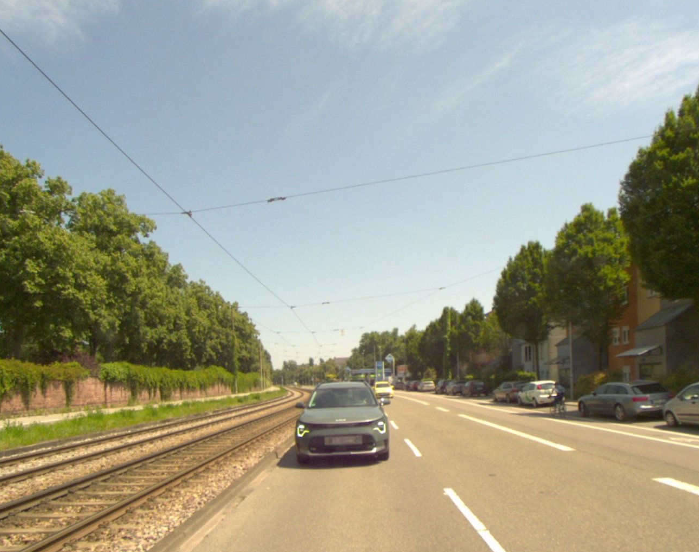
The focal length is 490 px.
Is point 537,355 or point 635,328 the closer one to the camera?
point 635,328

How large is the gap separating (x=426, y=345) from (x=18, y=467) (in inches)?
2745

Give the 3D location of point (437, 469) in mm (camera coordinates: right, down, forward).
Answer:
(1621, 3543, 8512)

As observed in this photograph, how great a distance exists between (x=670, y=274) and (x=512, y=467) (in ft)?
51.2

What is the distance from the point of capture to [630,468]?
7.93 m

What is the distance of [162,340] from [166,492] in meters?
47.4

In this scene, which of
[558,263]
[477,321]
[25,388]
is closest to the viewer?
[25,388]

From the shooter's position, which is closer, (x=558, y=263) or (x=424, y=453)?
(x=424, y=453)

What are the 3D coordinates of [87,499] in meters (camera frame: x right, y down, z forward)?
(-4.18, 3.53, 7.30)

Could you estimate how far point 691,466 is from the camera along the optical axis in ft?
27.1

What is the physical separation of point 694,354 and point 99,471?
2689cm

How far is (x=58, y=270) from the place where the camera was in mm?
29042

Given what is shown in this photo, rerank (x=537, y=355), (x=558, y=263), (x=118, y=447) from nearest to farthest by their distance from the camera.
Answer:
(x=118, y=447) < (x=558, y=263) < (x=537, y=355)

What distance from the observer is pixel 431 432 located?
47.6 ft

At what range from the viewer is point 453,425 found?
1630 centimetres

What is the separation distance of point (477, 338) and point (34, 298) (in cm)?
4555

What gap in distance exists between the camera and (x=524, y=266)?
41.2 metres

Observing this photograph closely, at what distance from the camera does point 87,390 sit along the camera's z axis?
27711 mm

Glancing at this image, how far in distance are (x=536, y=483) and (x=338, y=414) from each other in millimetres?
3851

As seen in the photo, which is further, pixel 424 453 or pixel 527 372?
pixel 527 372

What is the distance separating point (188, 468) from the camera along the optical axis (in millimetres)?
9908

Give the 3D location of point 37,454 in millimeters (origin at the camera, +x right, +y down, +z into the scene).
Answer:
(-8007, 4560, 12004)

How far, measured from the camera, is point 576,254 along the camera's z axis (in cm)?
3090
